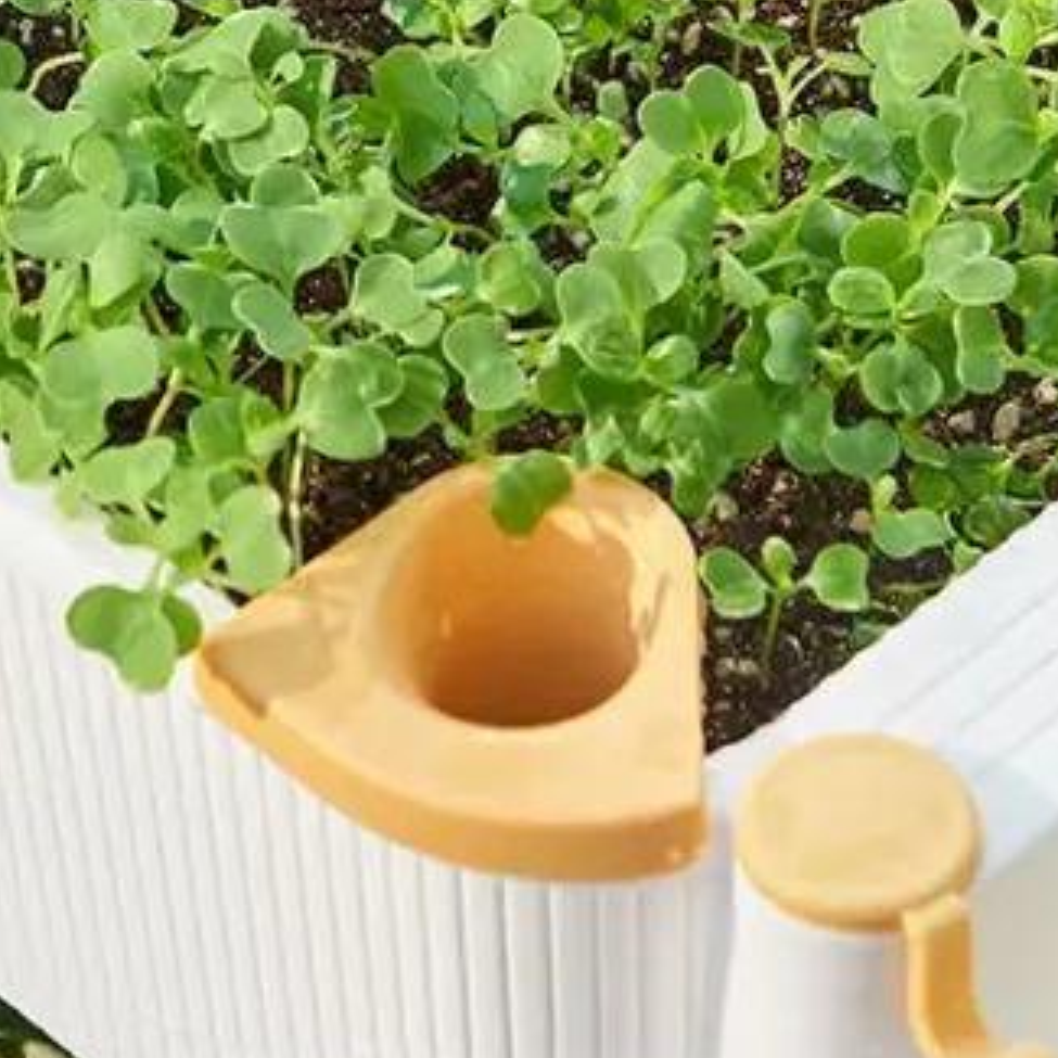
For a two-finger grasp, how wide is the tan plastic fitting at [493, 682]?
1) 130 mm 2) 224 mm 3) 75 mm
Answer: 3
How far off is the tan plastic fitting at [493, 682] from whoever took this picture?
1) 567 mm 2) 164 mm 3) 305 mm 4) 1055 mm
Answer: 4
